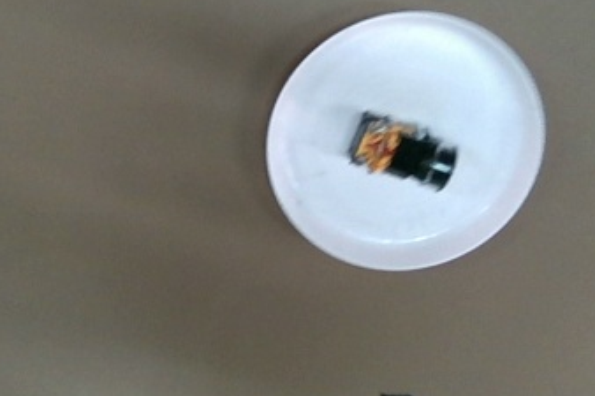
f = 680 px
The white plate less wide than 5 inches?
No
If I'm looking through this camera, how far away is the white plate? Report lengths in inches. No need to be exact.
~18 inches
